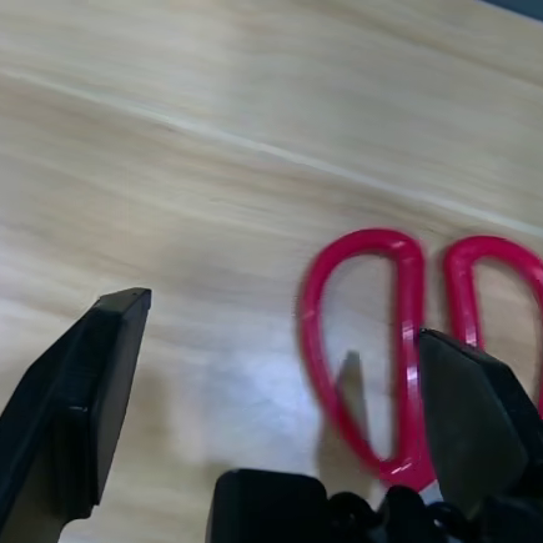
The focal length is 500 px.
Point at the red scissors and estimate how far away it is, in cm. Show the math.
Pixel: (407, 468)
Edges: (358, 232), (369, 467)
Apparent size = √((369 - 358)² + (467 - 232)²) = 235 px
Real size ≈ 7.4 cm
Depth = focal length · real size / apparent size = 500 · 7.4 / 235 = 15.7 cm
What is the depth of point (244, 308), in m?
0.16
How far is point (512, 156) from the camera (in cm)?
18.0
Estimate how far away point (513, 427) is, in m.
0.08
